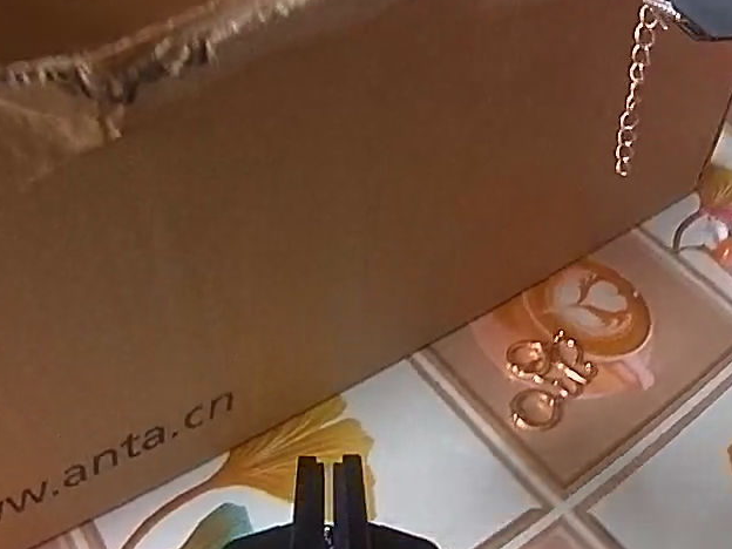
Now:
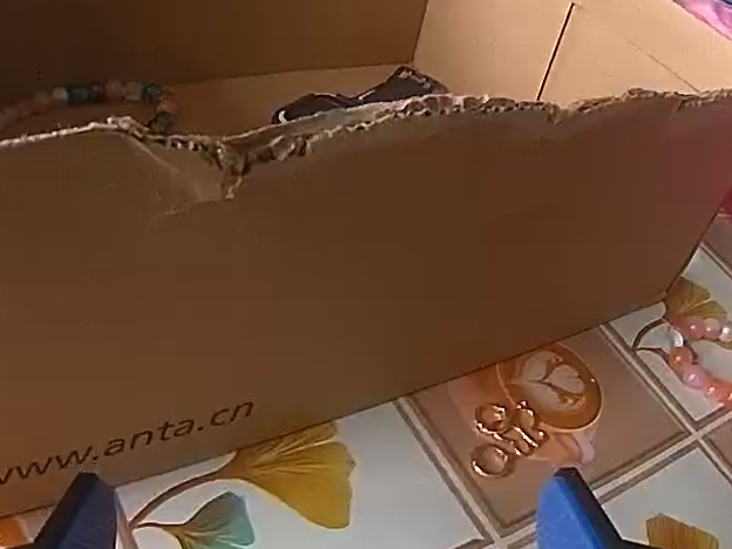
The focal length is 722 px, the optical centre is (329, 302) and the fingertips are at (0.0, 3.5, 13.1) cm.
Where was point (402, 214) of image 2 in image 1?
[354, 126]
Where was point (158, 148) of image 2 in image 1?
[0, 87]
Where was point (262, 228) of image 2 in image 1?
[176, 169]
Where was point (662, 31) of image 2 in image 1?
out of view
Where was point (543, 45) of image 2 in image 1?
out of view
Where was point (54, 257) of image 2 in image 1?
out of view
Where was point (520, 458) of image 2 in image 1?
[568, 400]
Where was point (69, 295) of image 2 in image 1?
out of view
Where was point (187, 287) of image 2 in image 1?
[93, 269]
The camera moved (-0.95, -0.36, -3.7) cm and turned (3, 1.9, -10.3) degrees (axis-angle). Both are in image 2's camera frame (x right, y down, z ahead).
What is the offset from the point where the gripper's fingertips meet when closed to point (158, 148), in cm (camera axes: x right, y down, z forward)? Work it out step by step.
Same point in image 1: (0, 87)
Lens distortion: too large to triangulate
Depth ≈ 11.6 cm
Right of the camera = (x - centre x) × depth / focal length = (158 - 329) × 11.6 / 722 = -2.7 cm
Down from the camera = (y - centre y) × depth / focal length = (148 - 302) × 11.6 / 722 = -2.5 cm
Offset = (right, down, depth) - fingertips = (-2.7, -2.5, 11.6) - (0.0, 3.5, 13.1) = (-2.7, -6.0, -1.5) cm
Is that point where the fingertips would close? no
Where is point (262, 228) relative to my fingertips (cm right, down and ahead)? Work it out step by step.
Same point in image 1: (176, 169)
Lens distortion: small
With the camera's turn undone = (176, 169) rotated by (-3, -1.9, 10.3) degrees = (175, 180)
Parallax in x = 175 - 262 = -87 px
Pixels from centre = 175 - 329 = -154 px
Depth = (focal length × move right - pixels from centre × move ahead) / parallax = (722 × (-0.95) - (-154) × (-3.7)) / (-87) = (-685.9 - 569.8) / (-87) = -1255.7 / (-87) = 14.4 cm
Right of the camera = (x - centre x) × depth / focal length = (262 - 329) × 14.4 / 722 = -1.3 cm
Down from the camera = (y - centre y) × depth / focal length = (228 - 302) × 14.4 / 722 = -1.5 cm
Offset = (right, down, depth) - fingertips = (-1.3, -1.5, 14.4) - (0.0, 3.5, 13.1) = (-1.3, -5.0, 1.3) cm
Is that point where the fingertips would close? no
